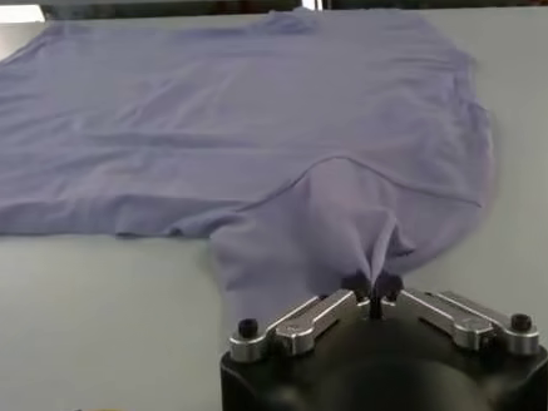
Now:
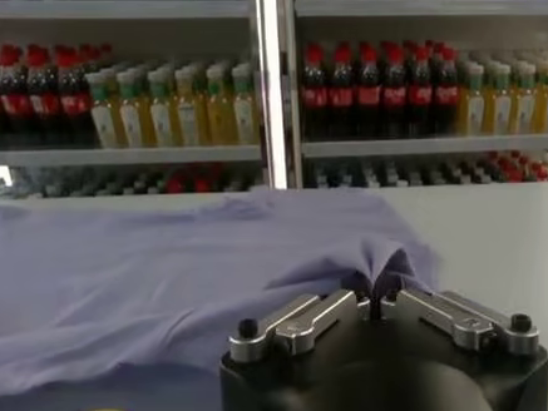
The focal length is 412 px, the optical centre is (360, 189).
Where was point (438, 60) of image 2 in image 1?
out of view
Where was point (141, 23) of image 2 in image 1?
out of view
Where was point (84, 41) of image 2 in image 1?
out of view
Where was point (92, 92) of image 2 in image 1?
out of view
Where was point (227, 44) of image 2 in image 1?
out of view
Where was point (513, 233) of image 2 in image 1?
out of view
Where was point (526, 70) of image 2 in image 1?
out of view
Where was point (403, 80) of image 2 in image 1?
out of view
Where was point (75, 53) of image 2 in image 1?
out of view
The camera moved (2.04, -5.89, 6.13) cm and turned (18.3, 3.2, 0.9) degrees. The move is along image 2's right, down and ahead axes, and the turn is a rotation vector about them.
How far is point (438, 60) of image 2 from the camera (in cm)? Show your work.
Match in image 1: out of view, so can't triangulate
Depth by eye: about 109.4 cm
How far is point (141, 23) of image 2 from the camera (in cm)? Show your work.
Match in image 1: out of view, so can't triangulate
Depth by eye: about 125.9 cm
